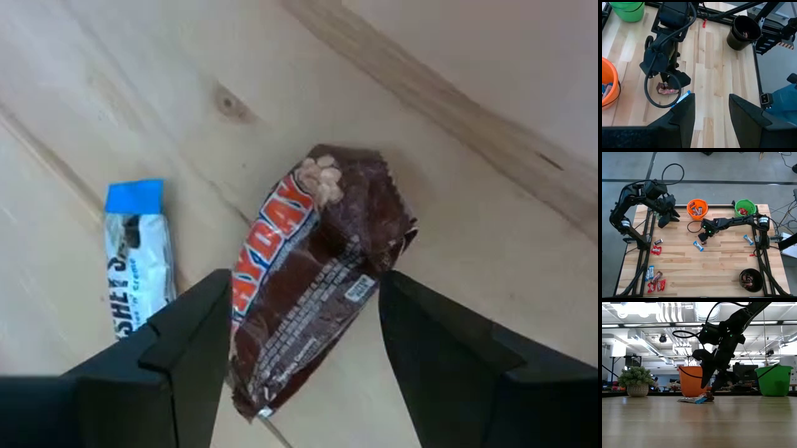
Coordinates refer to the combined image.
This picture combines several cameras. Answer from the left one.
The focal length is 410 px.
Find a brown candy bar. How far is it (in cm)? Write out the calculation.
Pixel: (317, 282)
Edge pixels: (248, 235), (354, 318)
Apparent size = sqrt((354 - 248)^2 + (318 - 235)^2) = 135 px
True size: about 4.1 cm
Distance from the camera = focal length * true size / apparent size = 410 * 4.1 / 135 = 12.5 cm
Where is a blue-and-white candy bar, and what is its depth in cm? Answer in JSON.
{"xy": [135, 256], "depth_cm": 15.5}
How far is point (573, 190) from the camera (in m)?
0.109
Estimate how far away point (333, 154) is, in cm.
12.0
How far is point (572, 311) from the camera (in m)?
0.112
